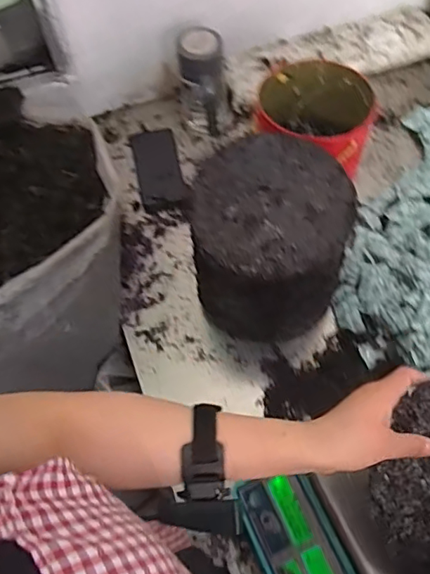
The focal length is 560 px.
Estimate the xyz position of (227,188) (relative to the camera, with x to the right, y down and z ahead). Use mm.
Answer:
(19, -119, 697)

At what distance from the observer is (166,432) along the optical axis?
1.452 ft

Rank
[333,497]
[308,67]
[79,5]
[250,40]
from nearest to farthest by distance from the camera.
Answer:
1. [333,497]
2. [308,67]
3. [79,5]
4. [250,40]

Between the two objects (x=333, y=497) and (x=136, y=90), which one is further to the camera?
(x=136, y=90)

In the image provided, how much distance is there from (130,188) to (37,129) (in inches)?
6.52

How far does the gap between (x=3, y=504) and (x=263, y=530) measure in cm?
41.4

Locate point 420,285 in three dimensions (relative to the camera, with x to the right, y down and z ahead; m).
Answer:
(0.302, 0.001, 0.793)

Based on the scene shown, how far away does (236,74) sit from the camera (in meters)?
1.00

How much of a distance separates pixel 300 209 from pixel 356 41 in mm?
523

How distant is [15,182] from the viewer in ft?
2.64

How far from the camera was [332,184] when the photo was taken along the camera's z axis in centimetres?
67.5

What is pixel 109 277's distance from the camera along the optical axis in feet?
2.65

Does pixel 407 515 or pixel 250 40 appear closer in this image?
pixel 407 515

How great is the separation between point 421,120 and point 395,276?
32.3 centimetres

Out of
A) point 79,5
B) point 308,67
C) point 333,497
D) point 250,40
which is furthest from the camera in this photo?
point 250,40

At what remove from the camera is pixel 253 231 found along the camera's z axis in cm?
66.4

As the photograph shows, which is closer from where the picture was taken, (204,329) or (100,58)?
(204,329)

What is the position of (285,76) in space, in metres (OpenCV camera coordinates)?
(0.107, -0.307, 0.836)

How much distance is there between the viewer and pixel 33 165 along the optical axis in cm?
81.9

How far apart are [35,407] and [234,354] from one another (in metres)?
0.42

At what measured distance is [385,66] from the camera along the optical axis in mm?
1028

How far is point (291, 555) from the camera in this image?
571 mm

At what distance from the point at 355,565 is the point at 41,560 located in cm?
39.6
